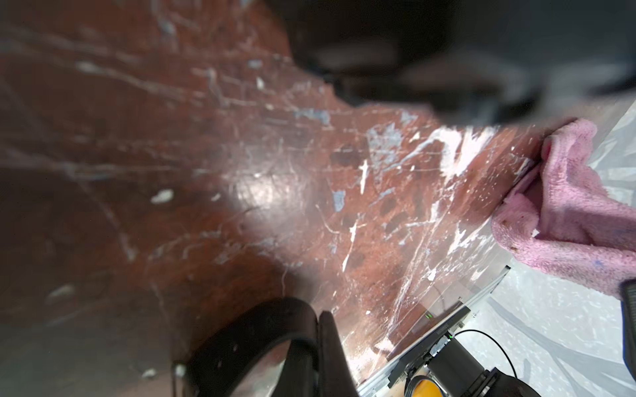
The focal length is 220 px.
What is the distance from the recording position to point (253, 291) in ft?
0.248

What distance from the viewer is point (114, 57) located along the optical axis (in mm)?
33

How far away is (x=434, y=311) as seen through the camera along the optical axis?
27.6 cm

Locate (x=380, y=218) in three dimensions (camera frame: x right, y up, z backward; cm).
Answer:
(2.8, -0.9, -9.7)

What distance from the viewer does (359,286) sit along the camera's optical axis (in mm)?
120

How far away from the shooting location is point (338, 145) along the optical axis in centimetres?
6.5

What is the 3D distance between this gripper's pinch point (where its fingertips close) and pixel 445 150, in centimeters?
9.1

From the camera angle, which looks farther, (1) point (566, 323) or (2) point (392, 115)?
(1) point (566, 323)

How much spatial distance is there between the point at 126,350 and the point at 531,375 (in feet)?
2.604

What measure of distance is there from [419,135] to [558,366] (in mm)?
722

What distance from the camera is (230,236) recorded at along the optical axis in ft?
0.197

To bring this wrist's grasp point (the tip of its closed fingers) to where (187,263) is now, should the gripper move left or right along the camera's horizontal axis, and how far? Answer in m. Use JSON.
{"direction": "left", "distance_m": 0.033}

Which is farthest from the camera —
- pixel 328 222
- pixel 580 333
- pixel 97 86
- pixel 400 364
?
pixel 580 333

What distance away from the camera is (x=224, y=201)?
0.178 feet

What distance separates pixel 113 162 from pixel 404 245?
0.127 meters

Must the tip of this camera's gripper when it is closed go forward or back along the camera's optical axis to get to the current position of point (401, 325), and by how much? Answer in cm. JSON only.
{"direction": "forward", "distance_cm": 12.2}

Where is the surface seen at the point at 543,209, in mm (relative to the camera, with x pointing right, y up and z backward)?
(185, -9, -181)

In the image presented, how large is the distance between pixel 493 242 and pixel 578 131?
0.437 feet

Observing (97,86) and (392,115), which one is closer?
(97,86)

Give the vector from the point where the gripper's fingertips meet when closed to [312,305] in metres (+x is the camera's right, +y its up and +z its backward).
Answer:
(-0.002, 0.004, -0.007)

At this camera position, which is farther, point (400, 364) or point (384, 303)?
point (400, 364)

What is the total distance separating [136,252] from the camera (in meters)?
0.049

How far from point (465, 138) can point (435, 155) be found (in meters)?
0.021

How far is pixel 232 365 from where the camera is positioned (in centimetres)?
6.3

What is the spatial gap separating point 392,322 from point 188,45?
0.217 m

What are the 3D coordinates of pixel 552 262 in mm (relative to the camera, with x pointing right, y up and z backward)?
(187, -48, -177)

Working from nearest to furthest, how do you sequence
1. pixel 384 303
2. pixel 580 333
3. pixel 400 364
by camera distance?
1. pixel 384 303
2. pixel 400 364
3. pixel 580 333
